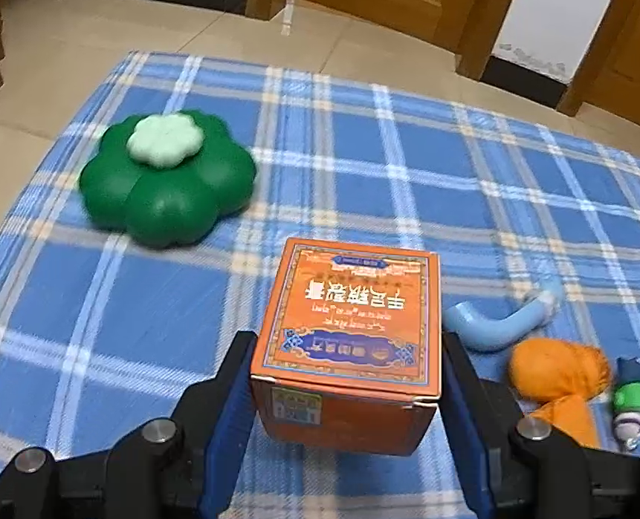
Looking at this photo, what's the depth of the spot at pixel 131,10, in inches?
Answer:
62.7 in
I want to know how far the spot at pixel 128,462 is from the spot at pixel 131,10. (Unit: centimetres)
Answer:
201.0 cm
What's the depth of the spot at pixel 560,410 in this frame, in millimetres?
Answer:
175 mm
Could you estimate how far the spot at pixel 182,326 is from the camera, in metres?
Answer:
0.195 m
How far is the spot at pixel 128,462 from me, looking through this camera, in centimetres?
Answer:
7.0 cm
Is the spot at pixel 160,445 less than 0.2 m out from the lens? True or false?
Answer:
true
